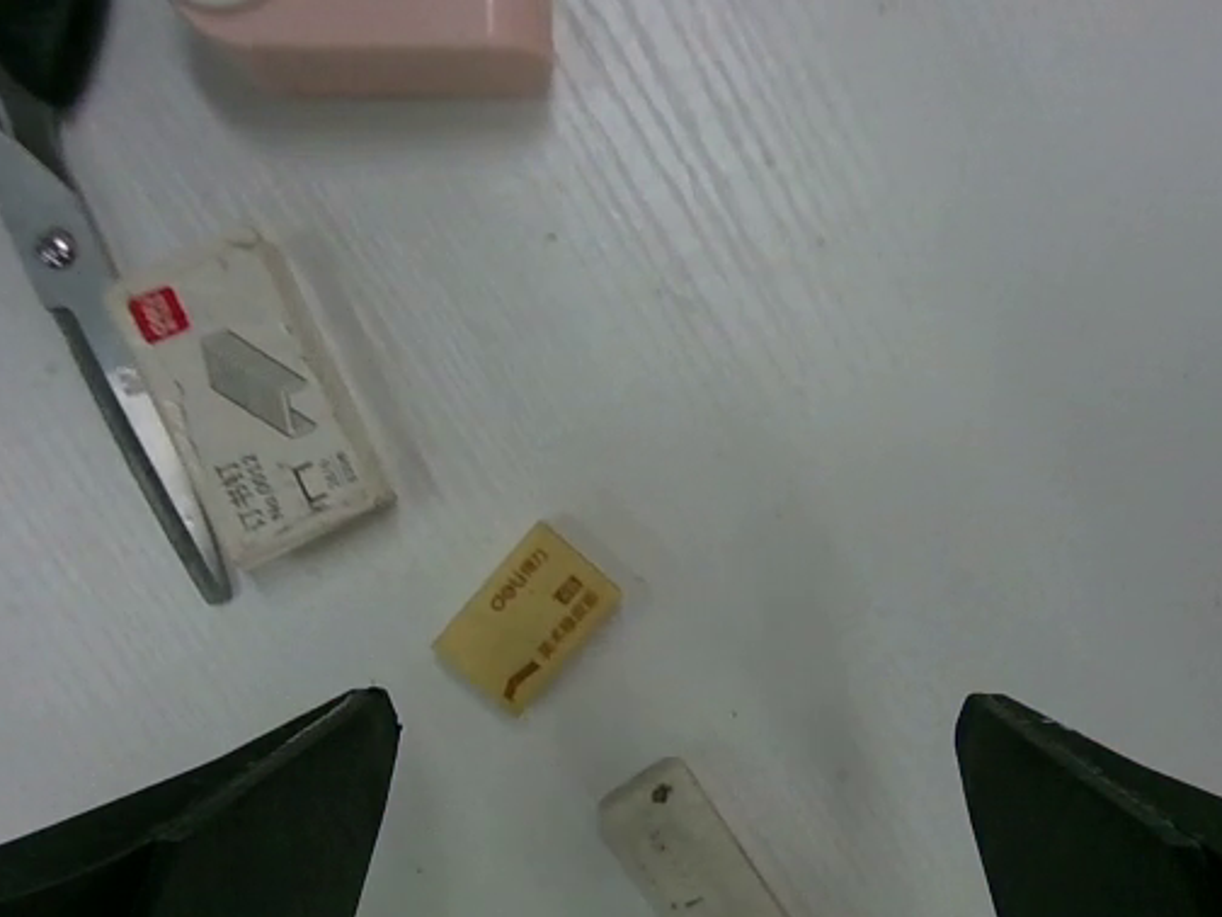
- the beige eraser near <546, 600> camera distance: 183 mm.
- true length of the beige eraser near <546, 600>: 32 mm.
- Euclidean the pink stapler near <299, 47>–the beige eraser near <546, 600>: 104 mm.
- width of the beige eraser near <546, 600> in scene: 22 mm.
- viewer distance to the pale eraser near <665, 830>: 191 mm.
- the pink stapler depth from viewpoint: 159 mm.
